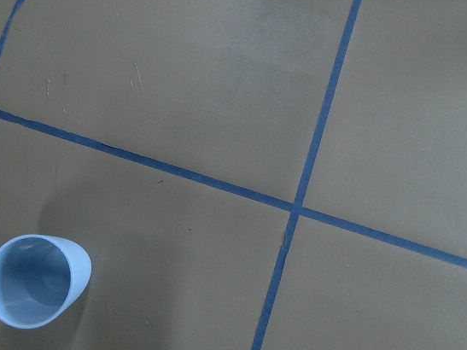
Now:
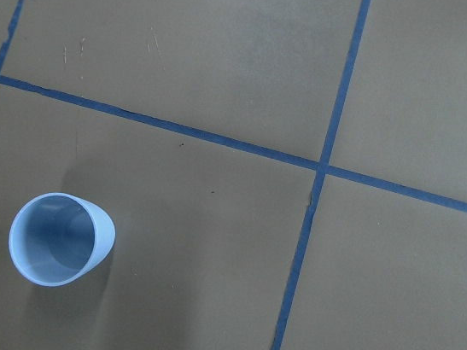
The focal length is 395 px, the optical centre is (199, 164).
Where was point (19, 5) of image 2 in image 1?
[3, 35]
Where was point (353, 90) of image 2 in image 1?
[327, 135]
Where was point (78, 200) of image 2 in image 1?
[55, 241]
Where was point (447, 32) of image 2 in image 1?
[418, 83]
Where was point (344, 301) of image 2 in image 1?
[313, 340]
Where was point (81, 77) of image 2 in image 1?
[63, 110]
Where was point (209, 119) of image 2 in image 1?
[189, 157]
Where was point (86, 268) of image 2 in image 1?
[61, 310]
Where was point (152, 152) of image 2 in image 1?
[131, 188]
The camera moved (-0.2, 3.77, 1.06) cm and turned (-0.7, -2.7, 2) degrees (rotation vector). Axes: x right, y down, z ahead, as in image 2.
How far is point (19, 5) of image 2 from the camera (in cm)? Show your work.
Same point in image 1: (3, 35)
Lens distortion: small
Corrected for the turn = (3, 35) rotated by (0.7, 2.7, -2) degrees = (21, 39)
Disparity in y = 39 − 5 = 34 px
Pixels from centre = 39 − 164 = -125 px
Depth = (focal length × move down − pixels from centre × move ahead) / disparity = (395 × 3.77 − (-125) × 1.06) / 34 = (1489.15 − (-132.5)) / 34 = 1621.65 / 34 = 47.7 cm
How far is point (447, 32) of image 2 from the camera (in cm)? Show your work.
Same point in image 1: (418, 83)
Lens distortion: small
Corrected for the turn = (418, 83) rotated by (0.7, 2.7, -2) degrees = (440, 67)
Disparity in y = 67 − 32 = 35 px
Pixels from centre = 67 − 164 = -97 px
Depth = (focal length × move down − pixels from centre × move ahead) / disparity = (395 × 3.77 − (-97) × 1.06) / 35 = (1489.15 − (-102.82)) / 35 = 1591.97 / 35 = 45.5 cm
